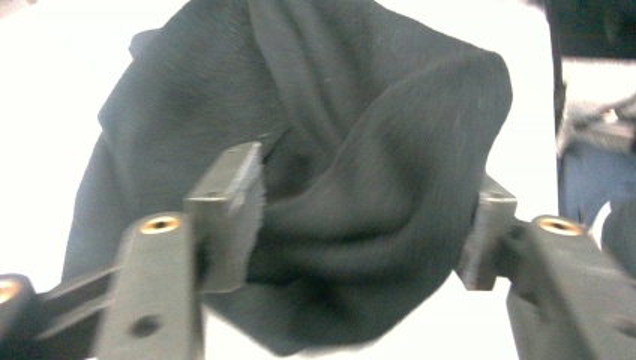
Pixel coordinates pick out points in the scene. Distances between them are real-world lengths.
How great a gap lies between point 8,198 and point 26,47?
0.20 meters

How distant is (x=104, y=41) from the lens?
291mm

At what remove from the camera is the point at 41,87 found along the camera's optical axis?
9.84 inches

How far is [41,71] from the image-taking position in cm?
26.6

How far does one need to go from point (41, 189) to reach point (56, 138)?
0.04 meters

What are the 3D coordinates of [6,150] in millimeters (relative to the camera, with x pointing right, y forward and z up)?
(-199, 207, 19)

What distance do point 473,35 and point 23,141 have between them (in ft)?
1.06

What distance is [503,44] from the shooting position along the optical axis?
0.23 meters

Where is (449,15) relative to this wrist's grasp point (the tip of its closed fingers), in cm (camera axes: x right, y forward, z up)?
(9.8, 15.3, 13.6)

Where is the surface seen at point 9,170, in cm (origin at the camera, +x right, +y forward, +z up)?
(-18.6, 19.5, 0.6)

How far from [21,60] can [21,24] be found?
3.24 inches

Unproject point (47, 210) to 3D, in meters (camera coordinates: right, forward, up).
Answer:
(-0.146, 0.174, -0.016)

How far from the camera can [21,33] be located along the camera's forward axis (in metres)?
0.31

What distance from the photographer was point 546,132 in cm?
17.7

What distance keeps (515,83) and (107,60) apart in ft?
1.01

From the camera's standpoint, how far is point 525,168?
164 millimetres

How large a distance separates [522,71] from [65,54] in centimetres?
36.3

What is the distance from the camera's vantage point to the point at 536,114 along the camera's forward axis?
0.611 ft

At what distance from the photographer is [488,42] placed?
235 mm
